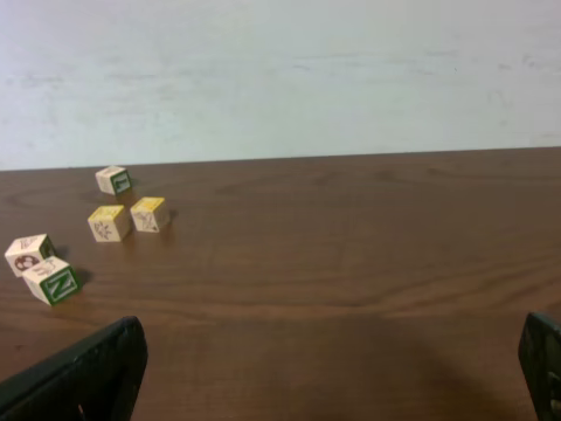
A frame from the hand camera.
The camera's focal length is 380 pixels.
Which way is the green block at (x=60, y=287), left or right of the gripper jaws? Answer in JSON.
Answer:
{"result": "left"}
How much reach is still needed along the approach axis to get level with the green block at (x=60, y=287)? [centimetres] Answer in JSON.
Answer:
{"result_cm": 21.1}
